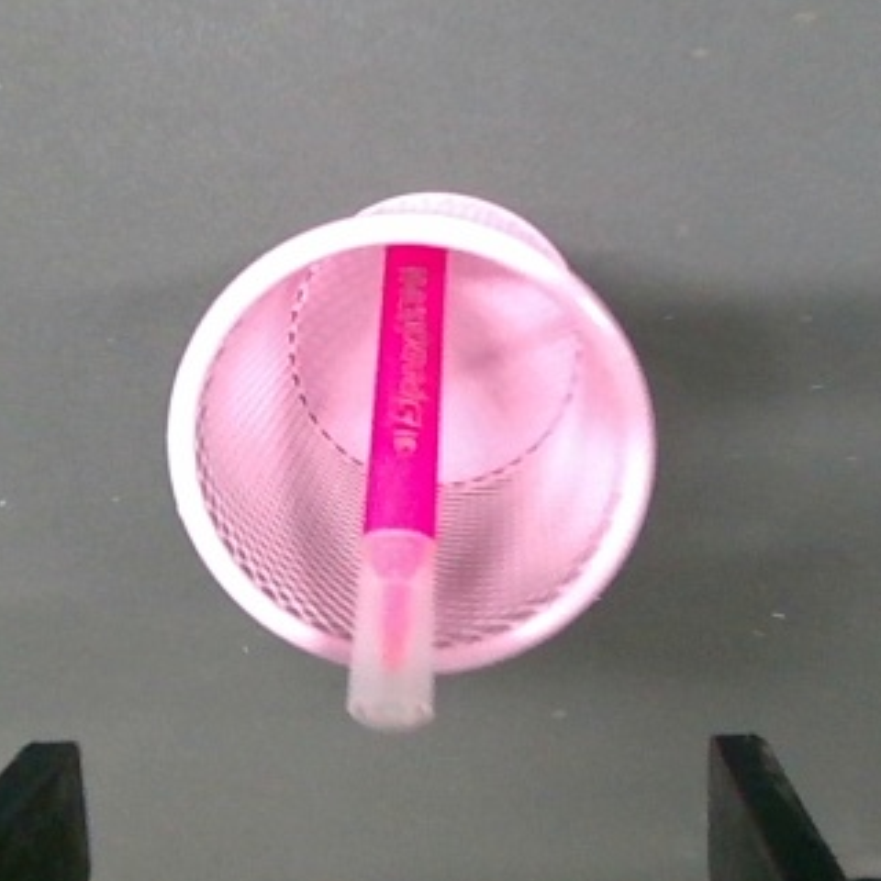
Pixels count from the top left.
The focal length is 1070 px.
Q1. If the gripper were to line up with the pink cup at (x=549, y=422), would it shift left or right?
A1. right

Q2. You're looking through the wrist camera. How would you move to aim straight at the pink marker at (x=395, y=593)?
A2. 0.1 inches to the left / 0.9 inches up

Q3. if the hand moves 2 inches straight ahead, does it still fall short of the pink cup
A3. yes

